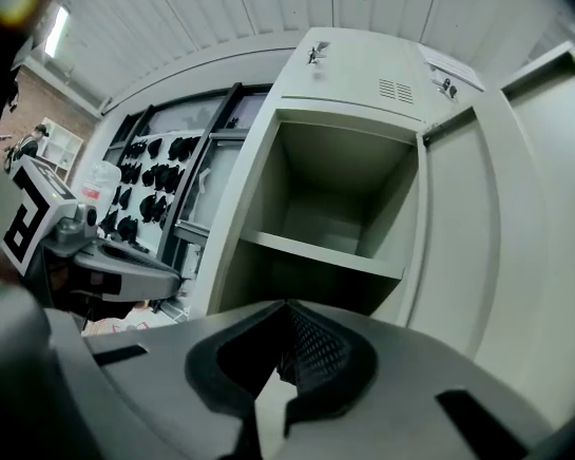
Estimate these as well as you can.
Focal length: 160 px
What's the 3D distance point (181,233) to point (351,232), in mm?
1115 mm
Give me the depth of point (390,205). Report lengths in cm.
31.9 cm
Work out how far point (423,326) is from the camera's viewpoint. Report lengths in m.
0.134 m
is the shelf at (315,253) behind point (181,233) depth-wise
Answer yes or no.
no
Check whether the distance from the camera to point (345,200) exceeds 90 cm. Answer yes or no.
no
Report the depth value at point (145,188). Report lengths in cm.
128.0 cm
